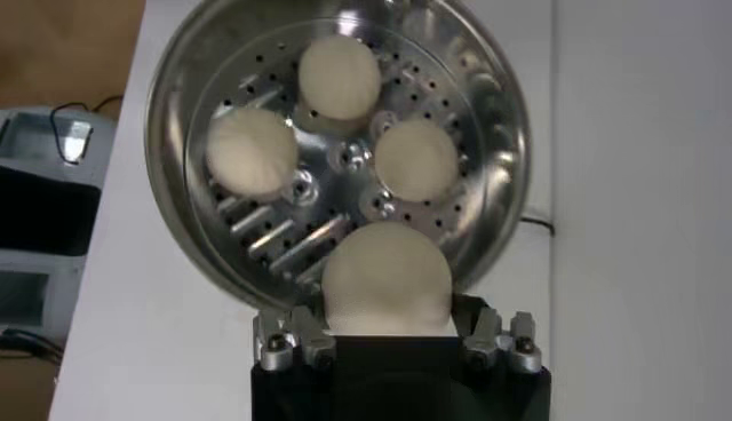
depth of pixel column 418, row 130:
326 millimetres
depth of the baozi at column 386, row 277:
215 millimetres
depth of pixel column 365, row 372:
141 millimetres
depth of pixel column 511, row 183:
304 millimetres
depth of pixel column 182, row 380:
434 millimetres
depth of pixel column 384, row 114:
367 millimetres
